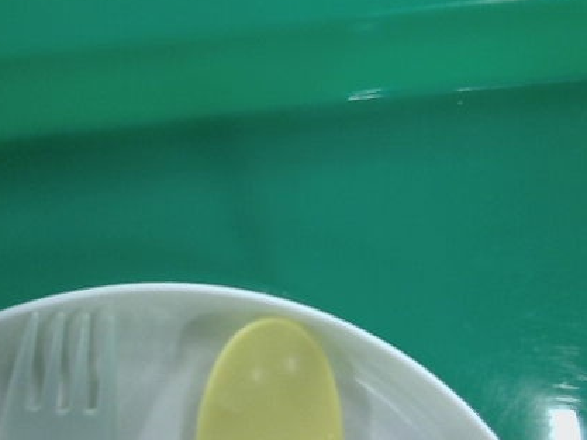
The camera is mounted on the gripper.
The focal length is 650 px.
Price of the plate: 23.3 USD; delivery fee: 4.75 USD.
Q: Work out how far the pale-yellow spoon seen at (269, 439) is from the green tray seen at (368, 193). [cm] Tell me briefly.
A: That's roughly 6.4 cm.
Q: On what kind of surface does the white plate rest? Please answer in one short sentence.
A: The plate rests on a glossy green surface that appears to be a tray.
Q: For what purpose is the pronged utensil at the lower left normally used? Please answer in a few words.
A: Picking up and eating food
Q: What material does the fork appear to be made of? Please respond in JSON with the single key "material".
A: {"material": "plastic"}
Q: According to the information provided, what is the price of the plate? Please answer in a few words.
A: 23.3 USD
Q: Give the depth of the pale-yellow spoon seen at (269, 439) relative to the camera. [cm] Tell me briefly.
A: Approximately 15.0 cm.
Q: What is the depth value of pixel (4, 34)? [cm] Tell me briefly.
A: 12.5 cm or so.
